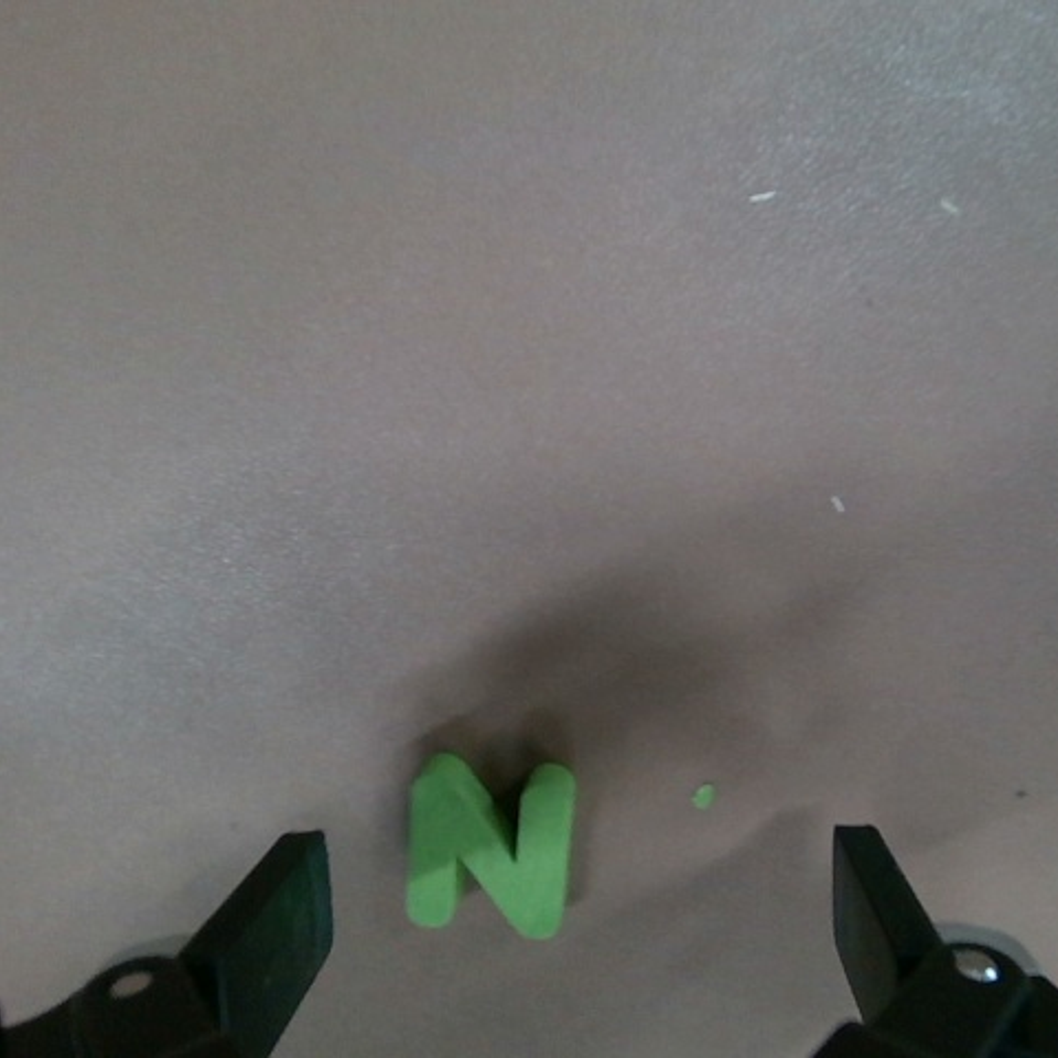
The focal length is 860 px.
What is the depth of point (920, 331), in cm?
14.4
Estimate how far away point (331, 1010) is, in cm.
17.4
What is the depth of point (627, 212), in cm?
14.3
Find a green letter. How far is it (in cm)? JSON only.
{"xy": [459, 825], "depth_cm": 15.5}
